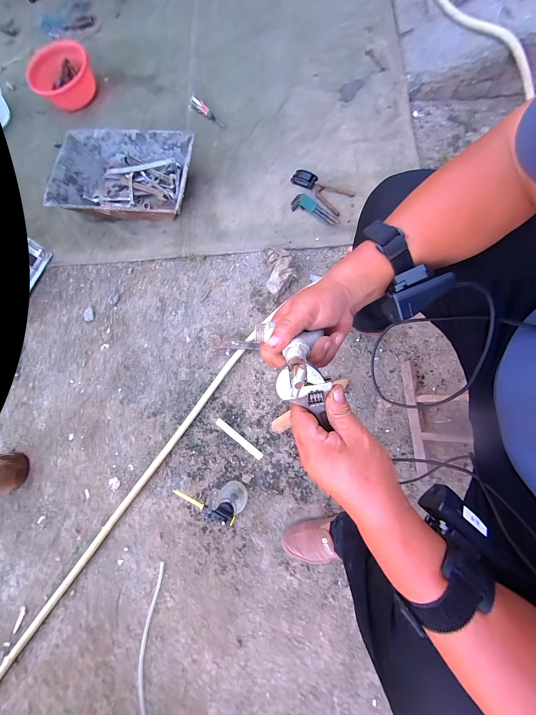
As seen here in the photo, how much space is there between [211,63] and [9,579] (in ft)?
5.933

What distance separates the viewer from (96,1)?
1.007 meters

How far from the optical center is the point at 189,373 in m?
0.770

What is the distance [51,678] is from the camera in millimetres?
598

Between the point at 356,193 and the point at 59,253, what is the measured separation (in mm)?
1056

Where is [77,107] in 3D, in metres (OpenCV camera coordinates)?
(-0.730, -0.958, 0.924)

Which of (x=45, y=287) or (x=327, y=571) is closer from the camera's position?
(x=327, y=571)

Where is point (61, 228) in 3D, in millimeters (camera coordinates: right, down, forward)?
(-738, -460, 862)

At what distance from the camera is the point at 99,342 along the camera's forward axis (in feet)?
2.586

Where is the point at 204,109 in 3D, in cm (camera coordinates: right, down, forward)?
(-23.2, -91.4, 88.8)

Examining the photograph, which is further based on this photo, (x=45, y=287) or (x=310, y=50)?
(x=310, y=50)

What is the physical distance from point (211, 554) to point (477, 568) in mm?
685

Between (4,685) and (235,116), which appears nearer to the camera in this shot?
(4,685)

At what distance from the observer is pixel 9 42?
0.991 m

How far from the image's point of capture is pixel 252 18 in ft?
3.170

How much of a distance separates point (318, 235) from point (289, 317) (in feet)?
2.288

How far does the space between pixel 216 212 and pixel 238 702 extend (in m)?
1.395

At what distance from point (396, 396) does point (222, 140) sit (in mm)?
1051

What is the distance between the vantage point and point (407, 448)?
70.0 cm

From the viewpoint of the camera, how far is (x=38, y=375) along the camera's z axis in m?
0.772

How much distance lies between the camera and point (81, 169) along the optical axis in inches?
32.43
